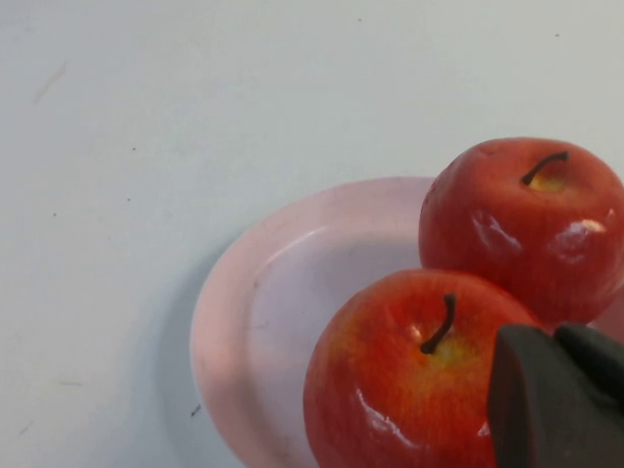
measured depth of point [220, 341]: 0.272 m
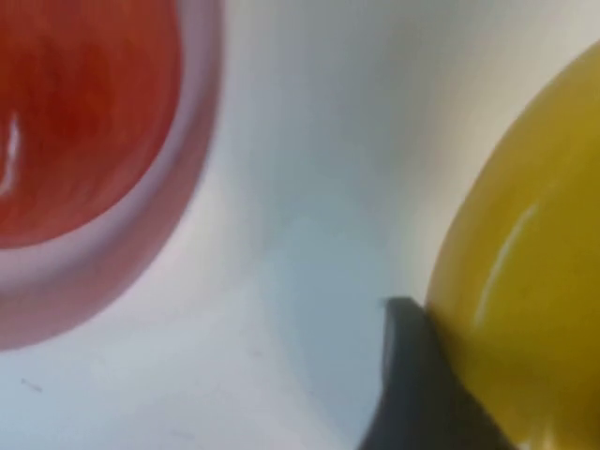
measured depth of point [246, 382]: 0.203 m
